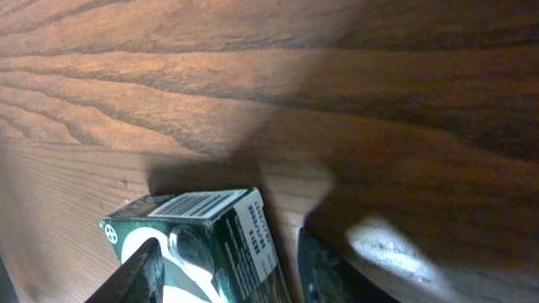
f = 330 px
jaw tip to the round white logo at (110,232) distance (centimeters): 5
